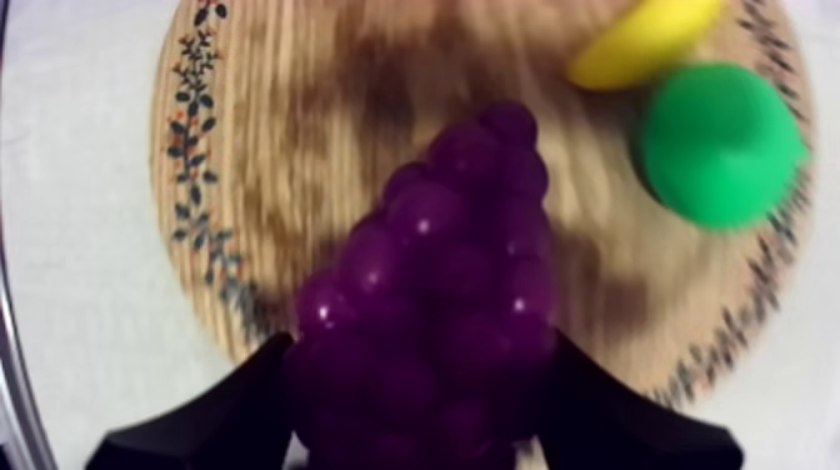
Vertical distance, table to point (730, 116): 2.1 inches
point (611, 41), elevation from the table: 0.9 inches
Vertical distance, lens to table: 7.5 inches
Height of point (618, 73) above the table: 0.8 inches
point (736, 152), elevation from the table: 2.1 inches
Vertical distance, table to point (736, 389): 0.0 inches
